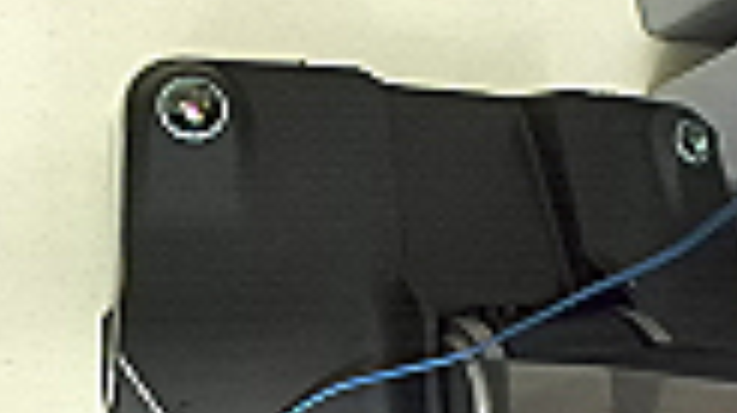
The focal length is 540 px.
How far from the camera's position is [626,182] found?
0.574 meters

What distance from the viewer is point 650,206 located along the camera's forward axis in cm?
57.4

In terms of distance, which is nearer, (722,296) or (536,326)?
(536,326)

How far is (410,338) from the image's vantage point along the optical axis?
418mm

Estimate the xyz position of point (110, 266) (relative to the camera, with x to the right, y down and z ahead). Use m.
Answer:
(-0.315, 0.074, 0.677)

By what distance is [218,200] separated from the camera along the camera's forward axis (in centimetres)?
44.4

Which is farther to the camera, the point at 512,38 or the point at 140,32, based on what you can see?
the point at 512,38

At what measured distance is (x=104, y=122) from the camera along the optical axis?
706mm

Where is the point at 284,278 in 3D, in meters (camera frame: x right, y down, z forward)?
(-0.066, 0.058, 0.435)

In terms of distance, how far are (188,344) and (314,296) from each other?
0.326 ft

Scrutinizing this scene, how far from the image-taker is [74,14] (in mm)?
722

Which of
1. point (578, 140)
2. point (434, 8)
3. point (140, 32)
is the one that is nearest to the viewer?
point (578, 140)

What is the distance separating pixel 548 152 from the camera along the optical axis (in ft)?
1.896

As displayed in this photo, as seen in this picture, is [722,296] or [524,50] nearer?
[722,296]

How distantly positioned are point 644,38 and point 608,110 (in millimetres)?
548

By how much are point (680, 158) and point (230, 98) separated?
0.488 metres

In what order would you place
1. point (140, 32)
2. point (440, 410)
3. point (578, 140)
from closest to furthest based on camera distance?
1. point (440, 410)
2. point (578, 140)
3. point (140, 32)

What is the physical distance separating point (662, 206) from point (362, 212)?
343mm

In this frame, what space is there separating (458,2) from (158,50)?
0.480m

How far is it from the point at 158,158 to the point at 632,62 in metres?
0.900

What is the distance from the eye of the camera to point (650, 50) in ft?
3.371

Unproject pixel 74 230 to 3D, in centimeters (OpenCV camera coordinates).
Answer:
(-35.6, 3.0, 67.4)

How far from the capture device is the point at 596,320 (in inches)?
16.69
